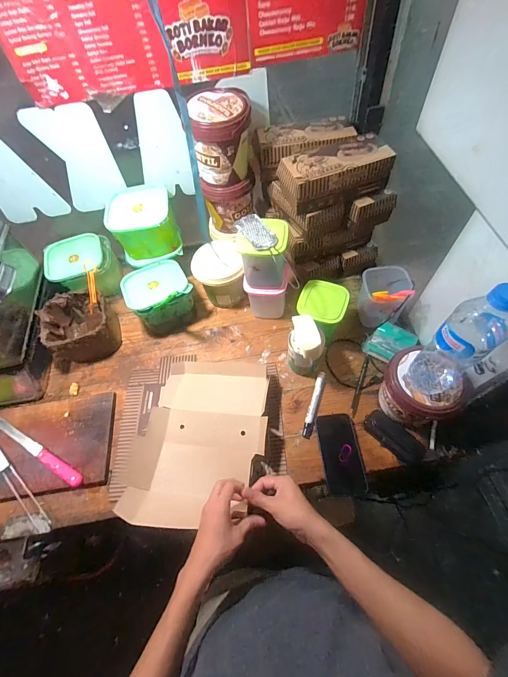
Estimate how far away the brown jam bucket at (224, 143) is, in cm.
61.7
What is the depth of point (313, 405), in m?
0.624
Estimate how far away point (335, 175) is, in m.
0.572
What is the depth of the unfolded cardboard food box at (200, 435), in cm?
62.5
